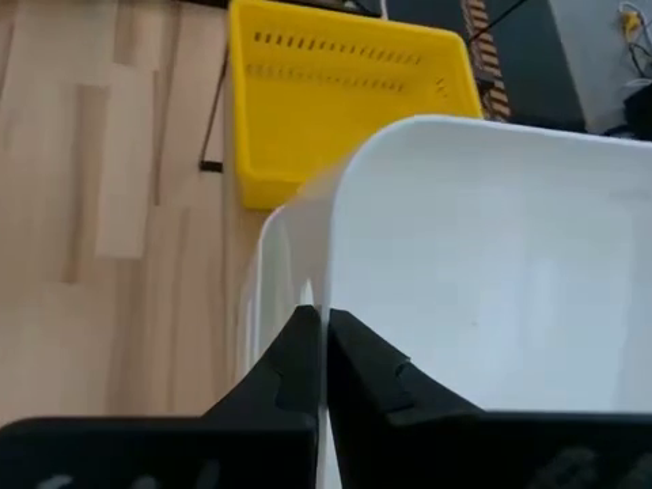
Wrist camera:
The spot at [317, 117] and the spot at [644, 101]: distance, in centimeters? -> 225.7 centimeters
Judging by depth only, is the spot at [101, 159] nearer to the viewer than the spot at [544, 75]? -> yes
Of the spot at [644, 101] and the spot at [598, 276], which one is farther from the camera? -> the spot at [644, 101]
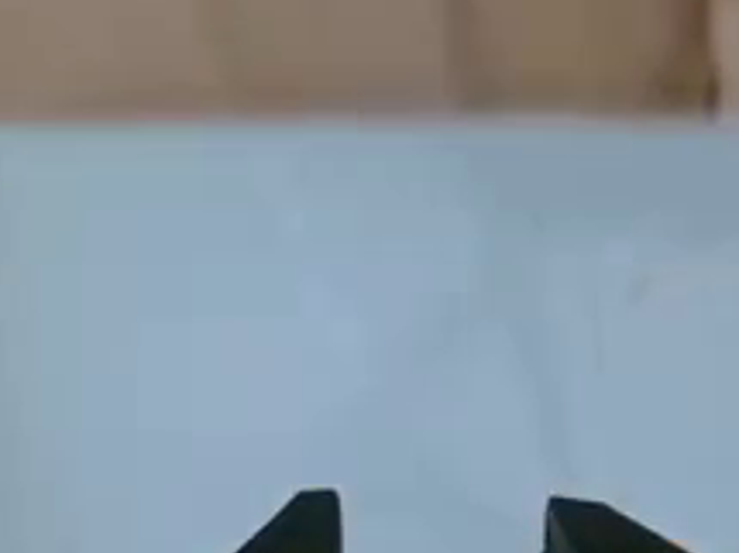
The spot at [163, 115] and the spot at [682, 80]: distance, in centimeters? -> 10.2 centimeters
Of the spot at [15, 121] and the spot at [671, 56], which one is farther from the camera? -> the spot at [15, 121]
